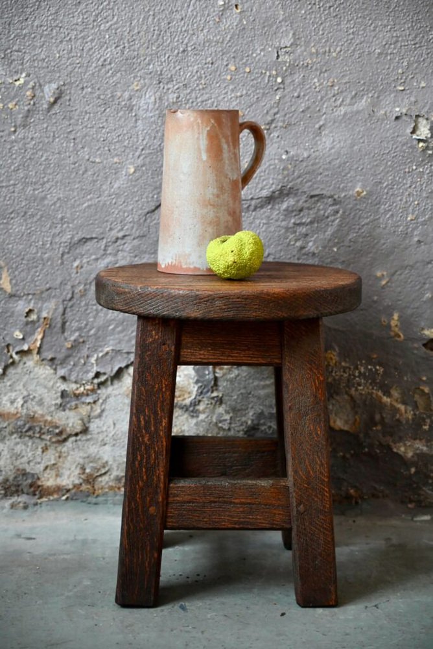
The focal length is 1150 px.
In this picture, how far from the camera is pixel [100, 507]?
1.76 m
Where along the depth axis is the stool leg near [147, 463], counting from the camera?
1.41 m
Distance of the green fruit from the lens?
1.38 m
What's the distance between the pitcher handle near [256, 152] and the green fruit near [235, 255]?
0.21 m
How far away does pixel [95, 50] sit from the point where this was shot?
1.66 m
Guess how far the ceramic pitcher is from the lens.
1.45 m
